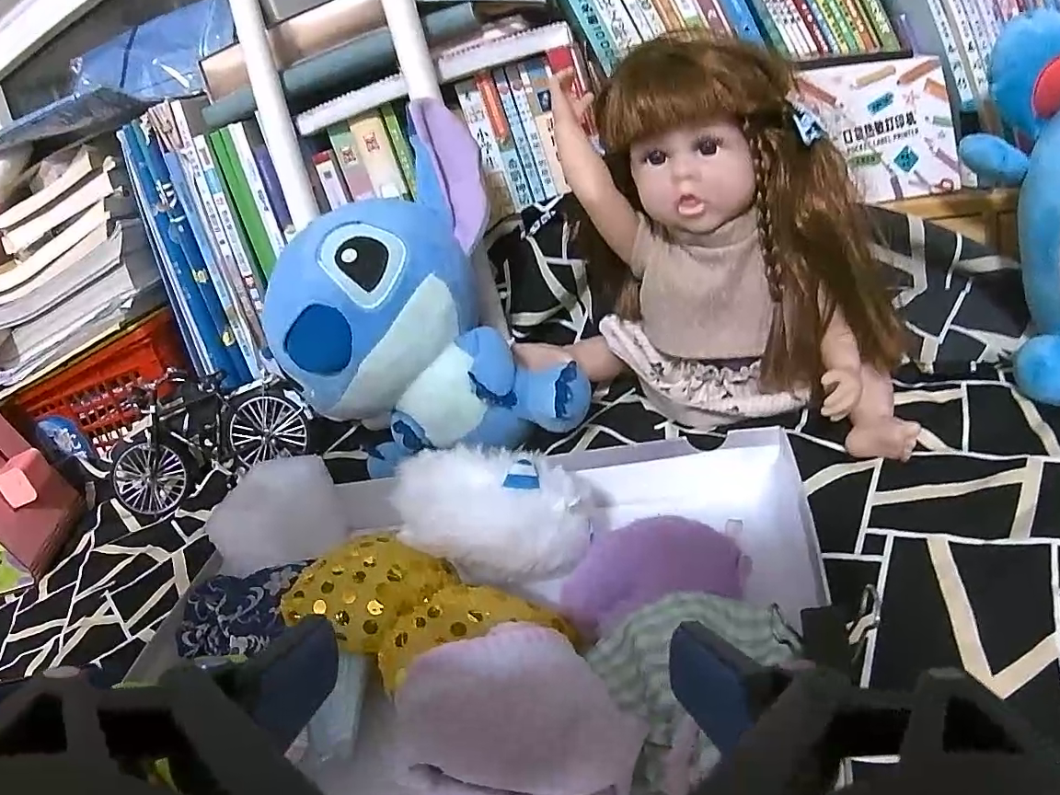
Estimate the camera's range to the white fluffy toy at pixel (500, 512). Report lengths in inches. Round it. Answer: ~10 inches
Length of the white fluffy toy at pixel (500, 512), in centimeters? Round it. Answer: ~8 centimeters
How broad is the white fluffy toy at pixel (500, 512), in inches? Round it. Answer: ~2 inches
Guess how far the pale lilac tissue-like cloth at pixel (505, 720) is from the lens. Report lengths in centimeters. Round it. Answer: ~17 centimeters
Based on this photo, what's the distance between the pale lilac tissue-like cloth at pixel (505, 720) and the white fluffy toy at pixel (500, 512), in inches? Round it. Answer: ~4 inches
